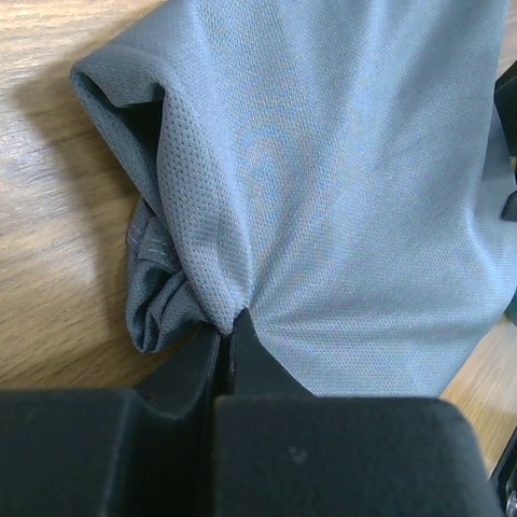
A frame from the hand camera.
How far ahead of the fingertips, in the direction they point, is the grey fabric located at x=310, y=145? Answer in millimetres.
Approximately 51 millimeters.

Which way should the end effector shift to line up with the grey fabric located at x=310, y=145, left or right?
Right.

